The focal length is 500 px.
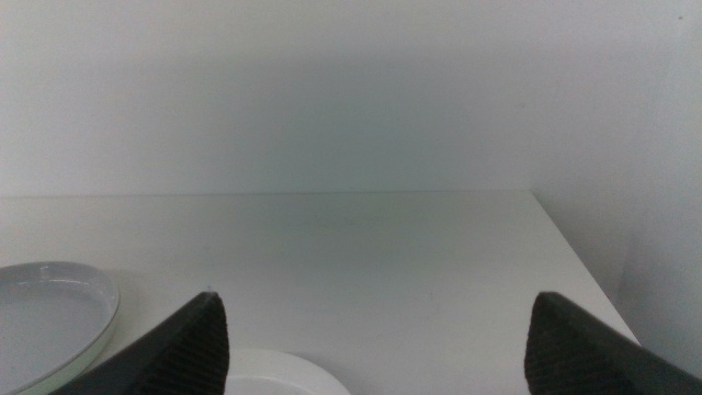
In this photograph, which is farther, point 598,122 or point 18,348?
point 598,122

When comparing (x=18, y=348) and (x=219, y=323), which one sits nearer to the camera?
(x=219, y=323)

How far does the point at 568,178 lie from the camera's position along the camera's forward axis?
655 mm

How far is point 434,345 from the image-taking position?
15.81 inches

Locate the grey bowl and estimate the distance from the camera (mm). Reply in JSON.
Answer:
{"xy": [49, 313], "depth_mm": 431}

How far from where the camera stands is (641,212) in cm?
64.7

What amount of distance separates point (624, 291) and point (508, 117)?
0.961 feet

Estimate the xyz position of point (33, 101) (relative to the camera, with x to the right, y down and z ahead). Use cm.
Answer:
(-40.1, -12.0, 62.7)

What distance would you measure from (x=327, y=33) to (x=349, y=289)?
30.3cm

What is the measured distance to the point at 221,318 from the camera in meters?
0.112

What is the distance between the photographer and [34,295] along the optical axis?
45.0 cm

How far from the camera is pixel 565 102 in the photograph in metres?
0.614

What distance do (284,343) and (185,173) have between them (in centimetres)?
34.5

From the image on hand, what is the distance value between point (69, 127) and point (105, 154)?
2.09 inches

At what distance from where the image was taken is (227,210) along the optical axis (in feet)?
2.033

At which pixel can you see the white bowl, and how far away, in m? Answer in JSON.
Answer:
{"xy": [280, 376], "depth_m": 0.362}

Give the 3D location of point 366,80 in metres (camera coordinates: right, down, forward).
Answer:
(0.019, -0.142, 0.607)

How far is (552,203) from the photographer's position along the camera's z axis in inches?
26.42

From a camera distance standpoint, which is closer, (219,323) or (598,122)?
(219,323)
